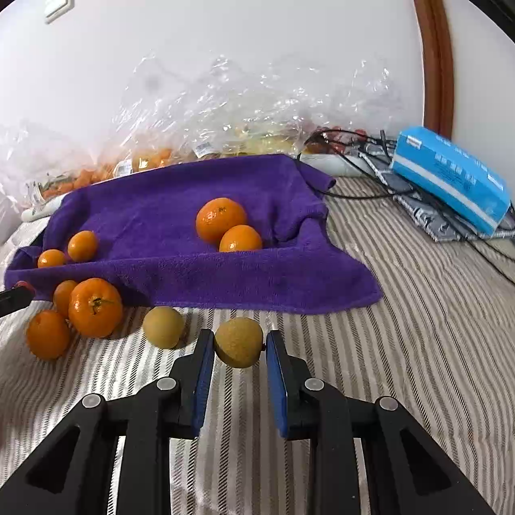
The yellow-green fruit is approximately 2.2 cm in width.
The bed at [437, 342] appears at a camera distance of 12.5 cm.
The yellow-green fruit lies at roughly 11.0 cm from the camera.
